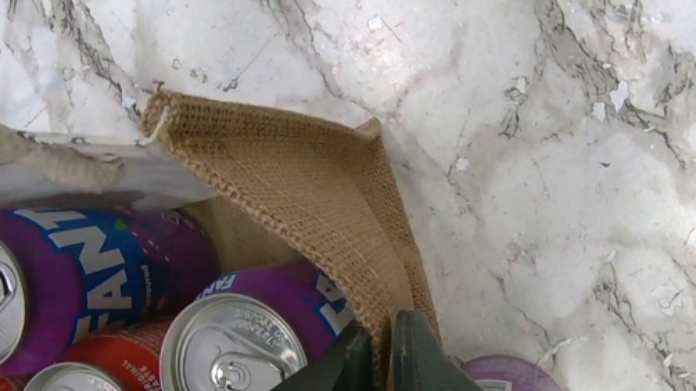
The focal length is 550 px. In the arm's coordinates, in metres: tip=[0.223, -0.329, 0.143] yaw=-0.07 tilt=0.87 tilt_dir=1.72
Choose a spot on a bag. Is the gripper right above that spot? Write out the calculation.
Bag: at (296, 176)
Spot straight below the gripper: (387, 324)
Gap right in the image: about -0.029 m
Gap up in the image: about 0.042 m
Image right, in the arm's axes = (cos(yaw), sin(yaw)) = (cos(-0.07), sin(-0.07)) = (0.998, -0.070)
Image up, in the arm's axes = (-sin(yaw), cos(yaw)) = (0.070, 0.998)
Move = gap right * image right + gap up * image up = -0.029 * (0.998, -0.070) + 0.042 * (0.070, 0.998) = (-0.026, 0.044) m
Goal = tip + move = (0.223, -0.329) + (-0.026, 0.044) = (0.197, -0.285) m
Length of the move = sqrt((-0.026)^2 + 0.044^2) = 0.051 m
Lined up (within 0.02 m)? 0.051 >= 0.02, so no
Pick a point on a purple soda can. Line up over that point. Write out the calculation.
Purple soda can: at (56, 276)
Spot straight below the gripper: (387, 324)
Gap right in the image: about -0.131 m
Gap up in the image: about 0.011 m
Image right, in the arm's axes = (cos(yaw), sin(yaw)) = (cos(-0.07), sin(-0.07)) = (0.998, -0.070)
Image up, in the arm's axes = (-sin(yaw), cos(yaw)) = (0.070, 0.998)
Move = gap right * image right + gap up * image up = -0.131 * (0.998, -0.070) + 0.011 * (0.070, 0.998) = (-0.130, 0.020) m
Goal = tip + move = (0.223, -0.329) + (-0.130, 0.020) = (0.093, -0.309) m
Length of the move = sqrt((-0.130)^2 + 0.020^2) = 0.132 m
Lined up already (within 0.02 m)? 0.132 >= 0.02, so no
